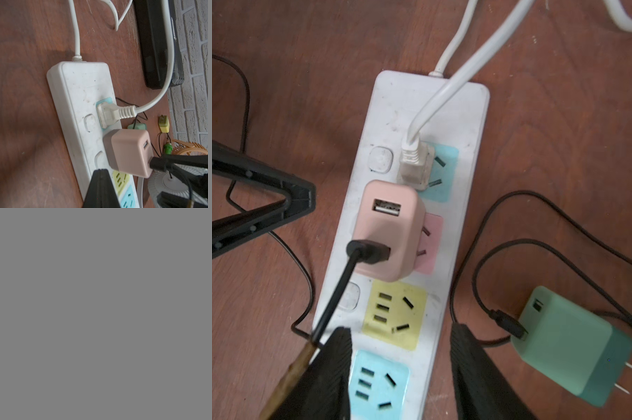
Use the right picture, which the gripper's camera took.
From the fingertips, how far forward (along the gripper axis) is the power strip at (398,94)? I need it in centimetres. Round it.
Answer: 11 cm more.
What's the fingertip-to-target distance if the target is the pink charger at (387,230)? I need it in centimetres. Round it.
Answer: Around 4 cm, I'd say.
